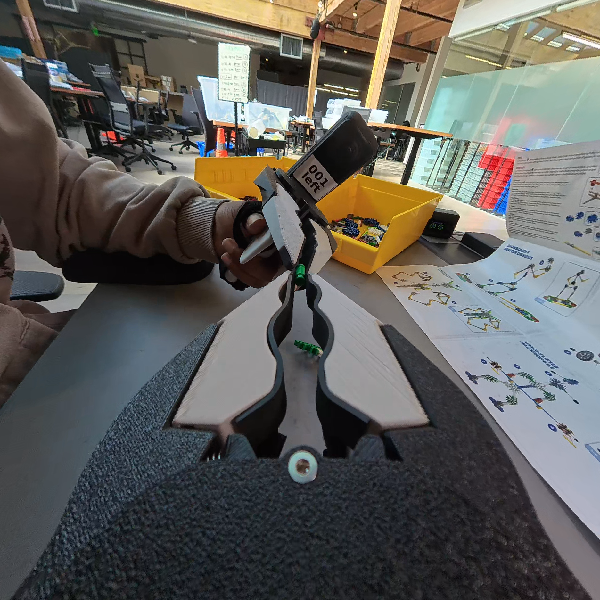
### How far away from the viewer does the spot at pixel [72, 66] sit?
Close to 443.6 centimetres.

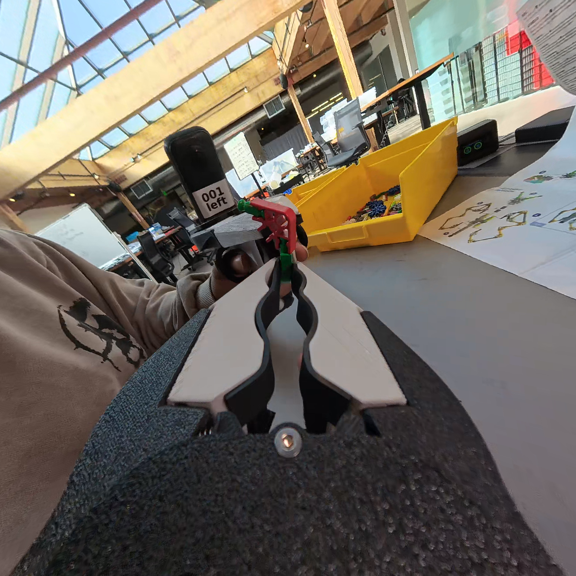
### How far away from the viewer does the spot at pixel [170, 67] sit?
Close to 403.9 centimetres.

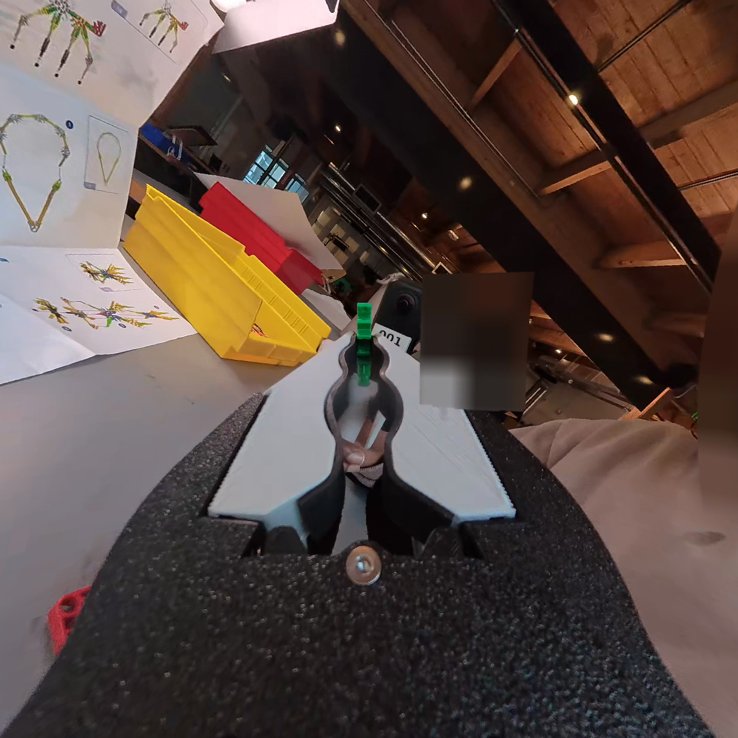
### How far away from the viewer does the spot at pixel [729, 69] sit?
Close to 197.3 centimetres.

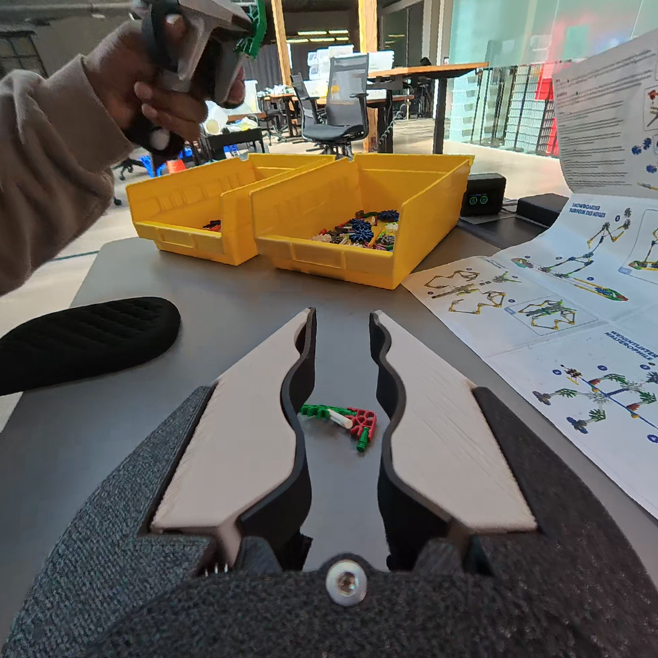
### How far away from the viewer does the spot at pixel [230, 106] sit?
Close to 35.3 centimetres.

